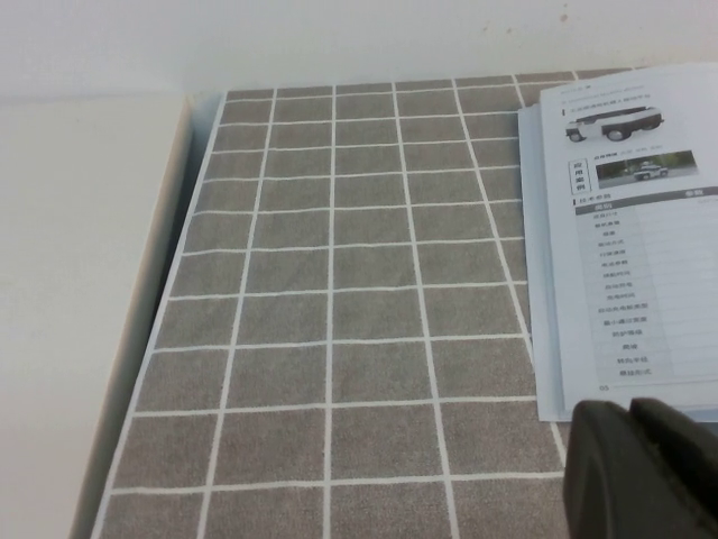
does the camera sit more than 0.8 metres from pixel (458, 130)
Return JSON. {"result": false}
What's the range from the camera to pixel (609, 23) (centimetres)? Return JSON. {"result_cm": 56.3}
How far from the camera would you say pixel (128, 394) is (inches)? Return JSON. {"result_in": 13.2}
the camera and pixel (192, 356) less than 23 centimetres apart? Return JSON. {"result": false}
